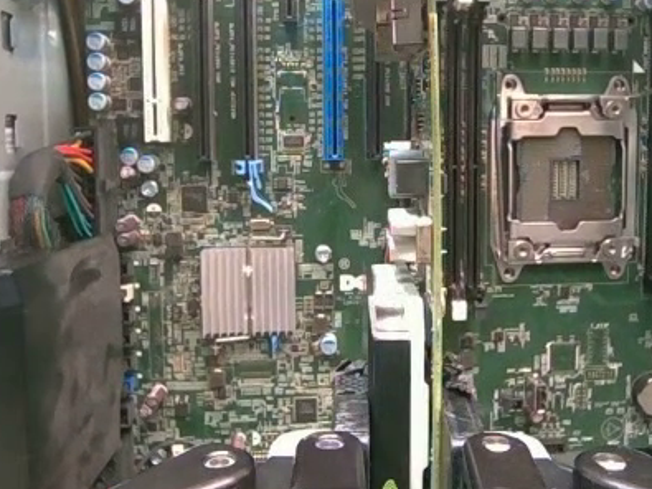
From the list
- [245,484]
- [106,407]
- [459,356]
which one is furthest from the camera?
[459,356]

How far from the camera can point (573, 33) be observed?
303 millimetres

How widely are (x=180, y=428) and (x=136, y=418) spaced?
22mm

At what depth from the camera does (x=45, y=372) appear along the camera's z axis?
0.726 feet

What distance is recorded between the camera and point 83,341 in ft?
0.833

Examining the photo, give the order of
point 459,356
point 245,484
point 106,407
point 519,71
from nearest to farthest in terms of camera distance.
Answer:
point 245,484
point 106,407
point 519,71
point 459,356

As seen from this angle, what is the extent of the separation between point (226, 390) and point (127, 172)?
0.116m

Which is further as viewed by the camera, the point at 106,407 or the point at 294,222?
the point at 294,222

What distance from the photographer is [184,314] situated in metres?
0.324

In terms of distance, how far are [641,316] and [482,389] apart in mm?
91

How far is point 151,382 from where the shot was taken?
0.329 metres

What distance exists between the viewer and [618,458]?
100mm

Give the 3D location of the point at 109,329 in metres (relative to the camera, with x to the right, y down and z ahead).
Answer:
(-0.091, 0.035, 0.284)

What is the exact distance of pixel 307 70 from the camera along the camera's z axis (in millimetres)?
308

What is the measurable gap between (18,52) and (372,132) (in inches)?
6.06

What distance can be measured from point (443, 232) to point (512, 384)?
88mm

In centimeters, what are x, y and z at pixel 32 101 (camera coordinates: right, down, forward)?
(-12.0, -5.9, 26.9)

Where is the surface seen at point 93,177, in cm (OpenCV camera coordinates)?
(-10.2, -3.0, 29.0)

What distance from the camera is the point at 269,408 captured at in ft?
1.092

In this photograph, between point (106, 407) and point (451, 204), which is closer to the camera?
point (106, 407)

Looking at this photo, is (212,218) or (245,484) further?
(212,218)

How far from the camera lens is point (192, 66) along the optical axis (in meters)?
0.306

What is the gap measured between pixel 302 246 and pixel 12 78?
0.144 meters
